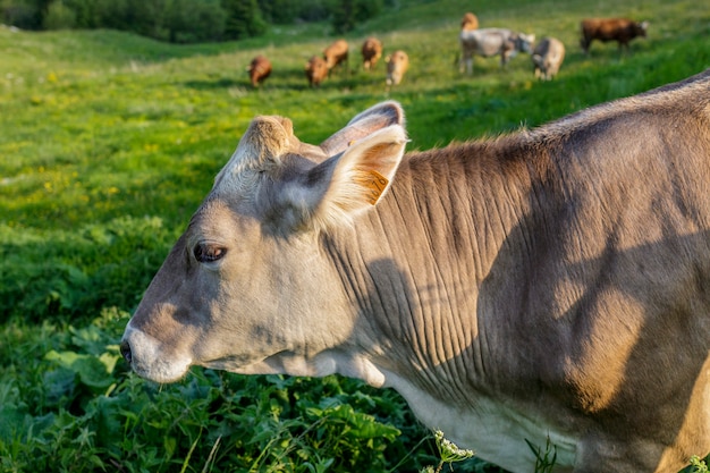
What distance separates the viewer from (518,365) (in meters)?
3.07

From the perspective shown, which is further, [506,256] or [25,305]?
[25,305]

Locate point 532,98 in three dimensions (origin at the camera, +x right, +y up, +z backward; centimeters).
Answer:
(283, 221, -1207)

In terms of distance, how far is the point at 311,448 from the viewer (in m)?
3.87

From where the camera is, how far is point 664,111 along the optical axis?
307 centimetres

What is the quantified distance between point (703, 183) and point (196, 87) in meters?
23.1

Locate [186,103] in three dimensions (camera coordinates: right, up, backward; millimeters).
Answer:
(-4735, 3730, -21281)

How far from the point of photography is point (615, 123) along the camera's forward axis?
3.12 metres

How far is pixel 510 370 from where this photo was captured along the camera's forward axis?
3.09 m

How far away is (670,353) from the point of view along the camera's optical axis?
9.45 feet

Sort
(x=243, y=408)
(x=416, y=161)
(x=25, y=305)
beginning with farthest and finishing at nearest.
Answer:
(x=25, y=305), (x=243, y=408), (x=416, y=161)

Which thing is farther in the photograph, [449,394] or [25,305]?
[25,305]

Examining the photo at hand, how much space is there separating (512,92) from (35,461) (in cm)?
1359

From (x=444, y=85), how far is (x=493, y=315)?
19.0 m

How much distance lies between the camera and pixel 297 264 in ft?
10.3

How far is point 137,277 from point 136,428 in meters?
3.71

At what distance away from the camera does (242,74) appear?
27.2 metres

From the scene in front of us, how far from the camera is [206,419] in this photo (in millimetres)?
3990

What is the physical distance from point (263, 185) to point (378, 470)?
1.69 meters

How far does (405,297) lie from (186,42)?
7322 cm

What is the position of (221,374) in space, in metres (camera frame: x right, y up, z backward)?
(-0.77, -0.80, -4.36)

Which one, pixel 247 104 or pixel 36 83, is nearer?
pixel 247 104

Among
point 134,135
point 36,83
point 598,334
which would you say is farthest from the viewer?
point 36,83
